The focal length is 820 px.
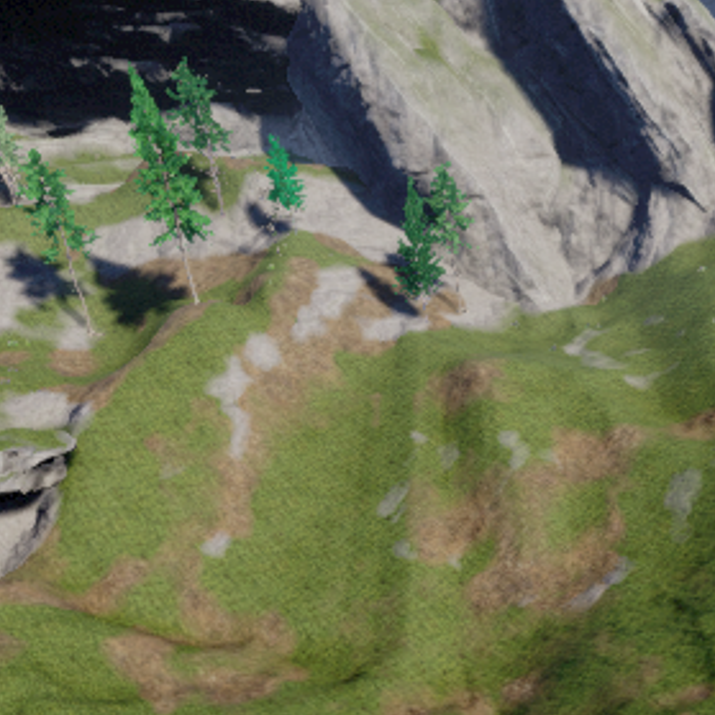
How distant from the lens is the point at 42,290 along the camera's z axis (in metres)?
77.0

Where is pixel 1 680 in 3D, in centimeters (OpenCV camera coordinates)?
(-1677, 1554, 3964)

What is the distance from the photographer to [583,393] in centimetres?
5936

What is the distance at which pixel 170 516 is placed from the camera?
53914 millimetres

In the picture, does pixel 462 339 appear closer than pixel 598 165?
Yes

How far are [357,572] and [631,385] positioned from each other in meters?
26.5

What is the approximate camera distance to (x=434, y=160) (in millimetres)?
79012

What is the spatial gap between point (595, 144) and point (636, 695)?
60998mm

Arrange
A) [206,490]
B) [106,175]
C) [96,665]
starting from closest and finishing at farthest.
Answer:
[96,665] < [206,490] < [106,175]

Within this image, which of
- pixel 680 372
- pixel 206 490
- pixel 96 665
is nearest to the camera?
pixel 96 665

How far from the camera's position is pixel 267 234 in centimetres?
7990

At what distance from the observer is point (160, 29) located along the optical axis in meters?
86.6

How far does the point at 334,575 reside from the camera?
50214mm

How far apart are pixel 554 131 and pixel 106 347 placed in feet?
153

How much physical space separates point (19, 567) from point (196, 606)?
416 inches

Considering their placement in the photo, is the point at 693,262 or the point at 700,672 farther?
the point at 693,262

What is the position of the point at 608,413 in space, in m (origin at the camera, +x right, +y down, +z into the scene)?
(17.91, 4.03, 56.85)

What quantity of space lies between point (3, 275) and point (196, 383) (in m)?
24.4

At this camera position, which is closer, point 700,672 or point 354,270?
point 700,672

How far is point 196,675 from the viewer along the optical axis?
43.1 meters

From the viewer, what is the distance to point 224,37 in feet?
294

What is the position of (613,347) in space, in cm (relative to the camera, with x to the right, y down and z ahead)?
(2155, -72, 6791)

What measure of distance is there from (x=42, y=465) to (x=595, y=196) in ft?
181
